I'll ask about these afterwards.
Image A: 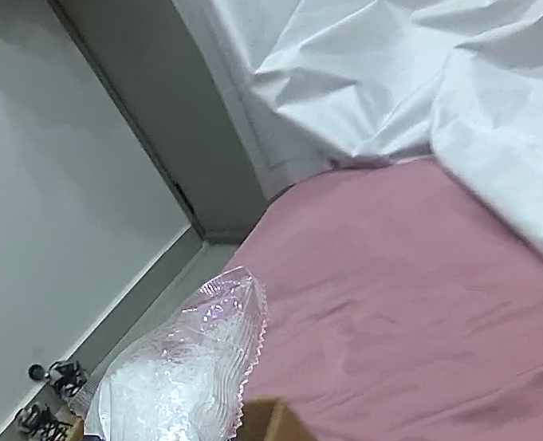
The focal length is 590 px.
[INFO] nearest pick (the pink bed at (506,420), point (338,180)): the pink bed at (506,420)
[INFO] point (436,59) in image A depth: 25.2 inches
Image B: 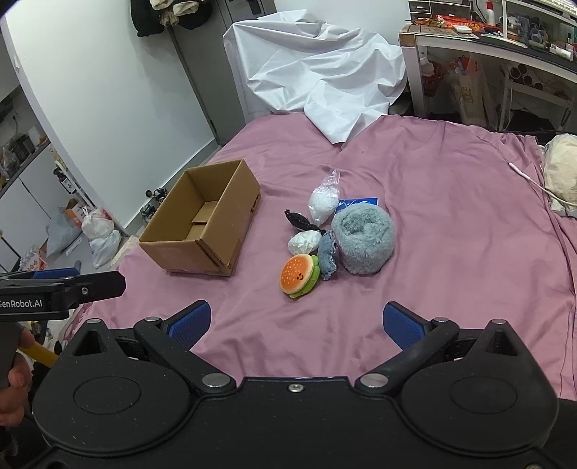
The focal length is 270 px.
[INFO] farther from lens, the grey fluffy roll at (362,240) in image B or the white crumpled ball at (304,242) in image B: the white crumpled ball
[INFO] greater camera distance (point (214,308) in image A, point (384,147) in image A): point (384,147) in image A
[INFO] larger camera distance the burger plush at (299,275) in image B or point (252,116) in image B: point (252,116) in image B
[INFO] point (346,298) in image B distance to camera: 13.0 inches
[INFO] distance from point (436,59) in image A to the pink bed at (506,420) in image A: 17.6 inches
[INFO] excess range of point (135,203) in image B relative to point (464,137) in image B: 34.8 inches
